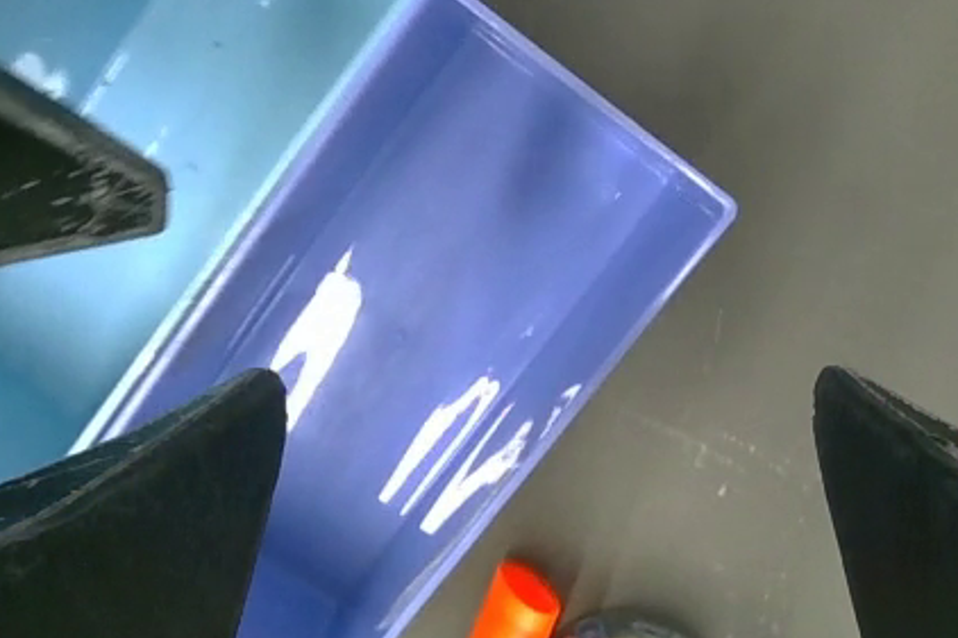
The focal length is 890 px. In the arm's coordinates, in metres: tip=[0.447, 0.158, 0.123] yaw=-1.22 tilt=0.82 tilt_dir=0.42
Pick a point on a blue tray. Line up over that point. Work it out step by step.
Blue tray: pixel (471, 241)
Going straight down, the gripper lands at: (576, 324)
Offset right in the image ≈ -0.029 m
Offset up in the image ≈ 0.021 m
Image right, in the arm's axes = (cos(yaw), sin(yaw)) = (cos(-1.22), sin(-1.22)) = (0.344, -0.939)
Image up, in the arm's axes = (-sin(yaw), cos(yaw)) = (0.939, 0.344)
Move = offset right · image right + offset up · image up = -0.029 · (0.344, -0.939) + 0.021 · (0.939, 0.344) = (0.010, 0.034) m
New position = tip + move = (0.447, 0.158) + (0.010, 0.034) = (0.457, 0.192) m
Length of the move = √(0.010² + 0.034²) = 0.035 m
Lined up already (within 0.02 m)? 0.035 ≥ 0.02, so no
